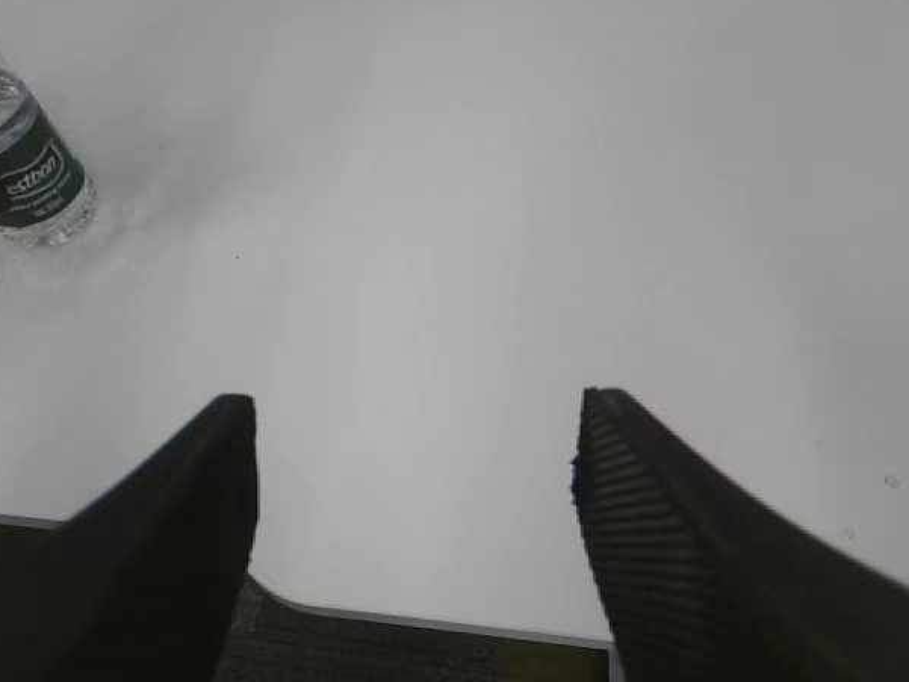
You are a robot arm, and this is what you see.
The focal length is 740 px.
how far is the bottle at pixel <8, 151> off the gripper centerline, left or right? 19.6 cm to the left, more or less.
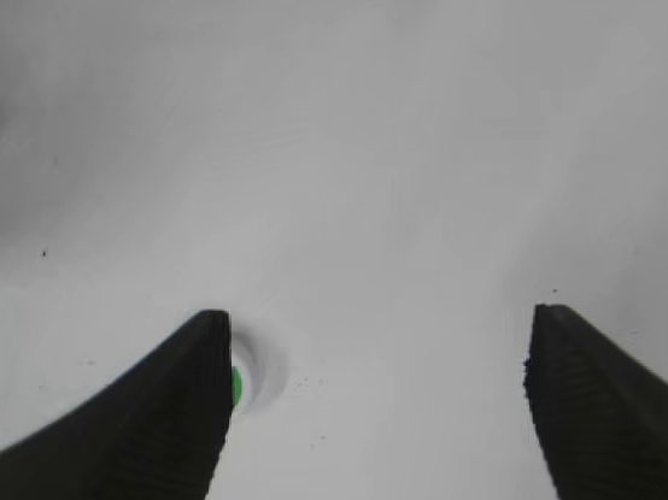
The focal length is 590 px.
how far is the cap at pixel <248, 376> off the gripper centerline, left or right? 4.7 cm to the left, more or less.
